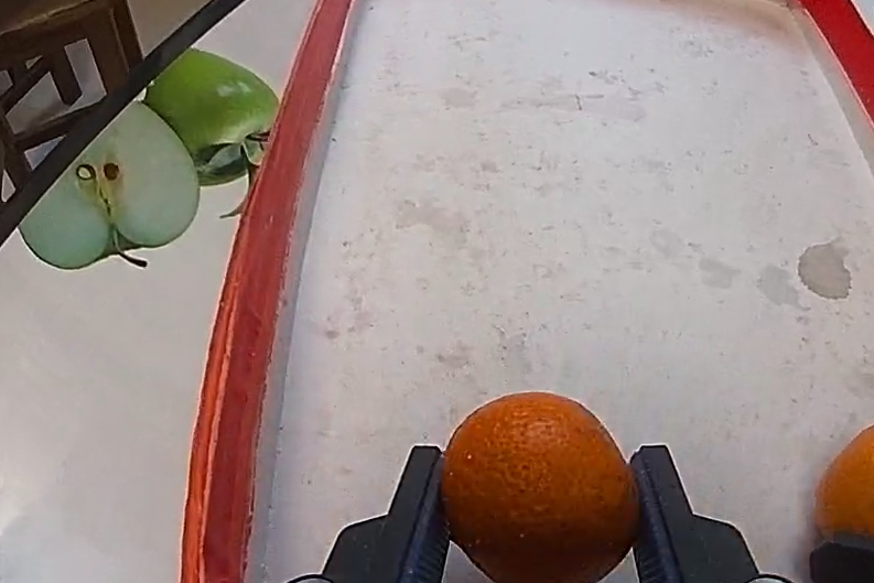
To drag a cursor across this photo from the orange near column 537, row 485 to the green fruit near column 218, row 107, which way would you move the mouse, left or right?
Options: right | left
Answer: left
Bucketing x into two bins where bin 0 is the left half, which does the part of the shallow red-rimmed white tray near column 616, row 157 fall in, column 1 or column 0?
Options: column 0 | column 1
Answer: column 1
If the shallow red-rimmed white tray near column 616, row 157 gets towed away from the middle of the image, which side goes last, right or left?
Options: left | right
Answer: left
